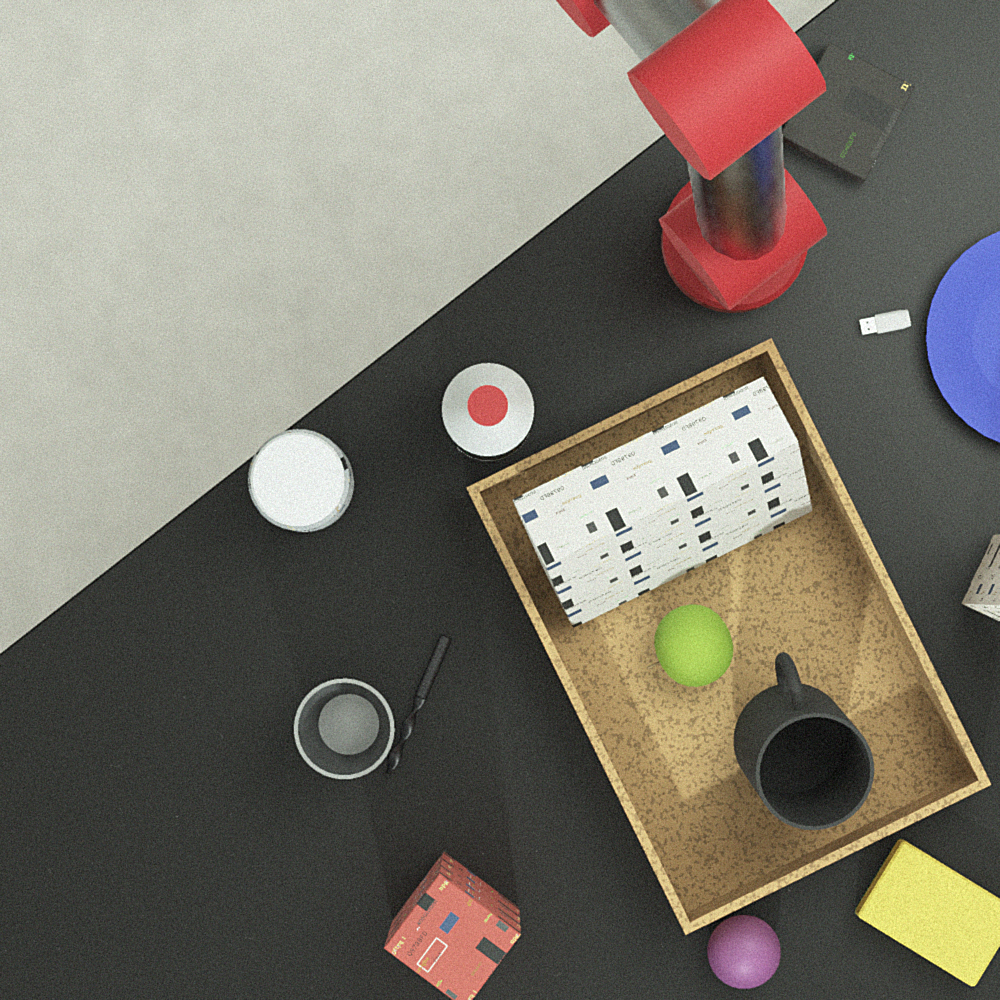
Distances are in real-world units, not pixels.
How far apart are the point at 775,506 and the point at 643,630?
15.2 cm

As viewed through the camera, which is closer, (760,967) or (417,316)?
(760,967)

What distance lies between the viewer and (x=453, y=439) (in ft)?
8.95

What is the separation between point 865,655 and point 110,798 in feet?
1.98

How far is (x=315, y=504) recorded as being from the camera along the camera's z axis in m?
2.74

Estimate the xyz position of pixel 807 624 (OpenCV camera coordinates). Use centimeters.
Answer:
(24.1, 9.8, 285.2)

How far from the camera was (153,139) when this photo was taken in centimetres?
380.6

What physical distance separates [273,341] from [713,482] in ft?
3.91

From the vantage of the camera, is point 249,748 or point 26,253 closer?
point 249,748

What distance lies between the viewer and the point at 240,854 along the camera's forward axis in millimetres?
2851

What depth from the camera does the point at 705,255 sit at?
270.2 cm

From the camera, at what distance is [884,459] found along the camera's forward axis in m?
2.86

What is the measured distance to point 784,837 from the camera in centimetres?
284.8

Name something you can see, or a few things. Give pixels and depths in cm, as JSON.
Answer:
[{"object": "mug", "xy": [802, 753], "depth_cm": 282.5}, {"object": "box", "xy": [454, 929], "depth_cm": 263.5}]

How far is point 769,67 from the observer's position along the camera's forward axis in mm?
2275

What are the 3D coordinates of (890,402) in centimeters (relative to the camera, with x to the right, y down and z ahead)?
(30.7, -7.7, 285.9)

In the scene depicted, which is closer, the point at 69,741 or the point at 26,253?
the point at 69,741

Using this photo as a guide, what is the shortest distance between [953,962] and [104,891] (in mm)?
664
